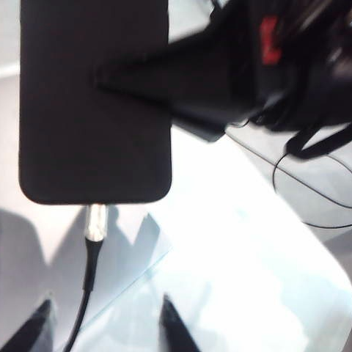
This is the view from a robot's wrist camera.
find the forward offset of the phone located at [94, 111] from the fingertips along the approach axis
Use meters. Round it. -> 0.10 m
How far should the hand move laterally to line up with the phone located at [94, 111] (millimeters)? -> Left: 14 mm
